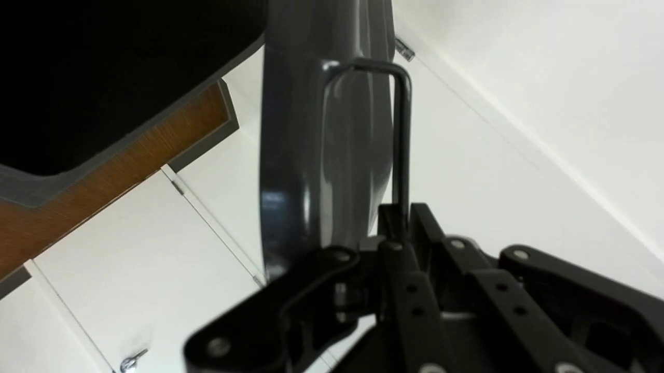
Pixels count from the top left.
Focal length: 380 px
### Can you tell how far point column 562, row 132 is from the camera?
719 millimetres

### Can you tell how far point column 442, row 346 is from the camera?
75 millimetres

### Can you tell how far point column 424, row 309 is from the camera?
89 millimetres

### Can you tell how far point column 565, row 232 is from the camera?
876 millimetres

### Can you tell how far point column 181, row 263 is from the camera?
2601 millimetres

